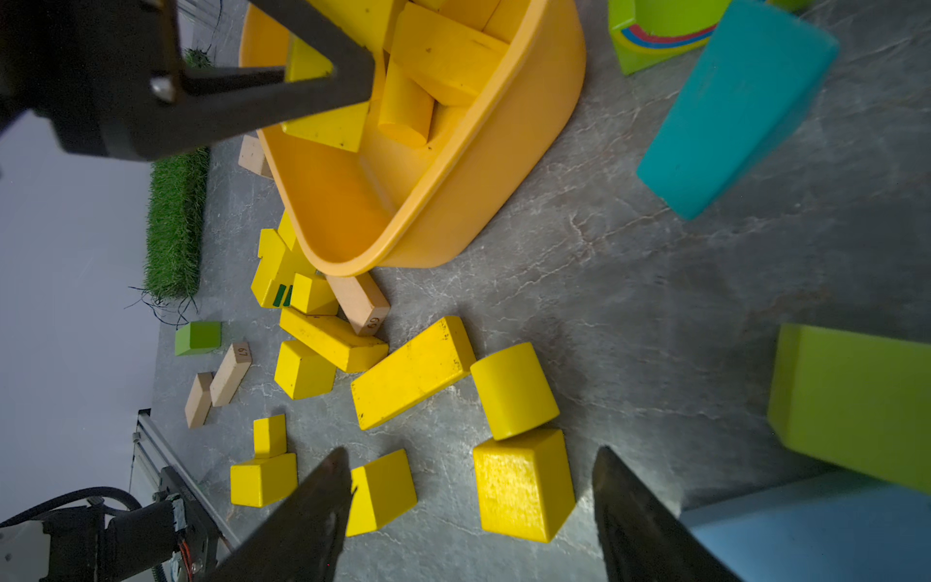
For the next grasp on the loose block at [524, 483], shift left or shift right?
Right.
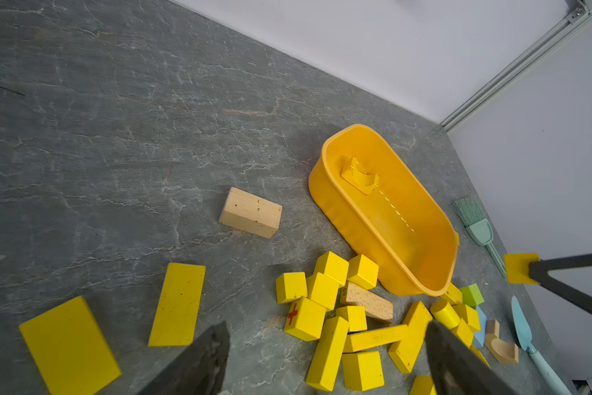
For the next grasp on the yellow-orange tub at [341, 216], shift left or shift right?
Right.
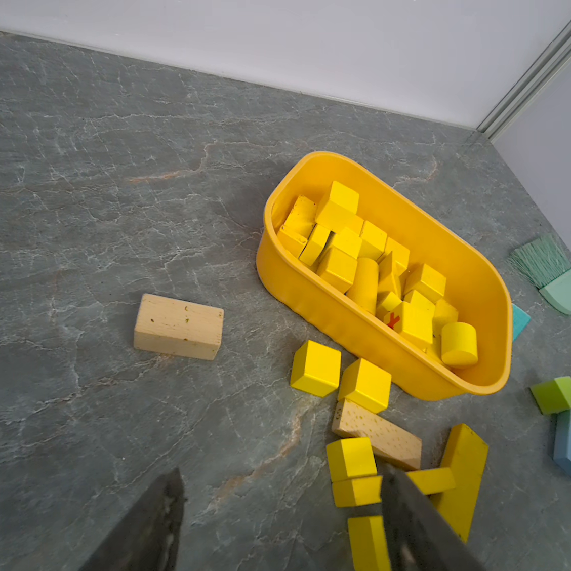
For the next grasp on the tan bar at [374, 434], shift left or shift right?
Right.
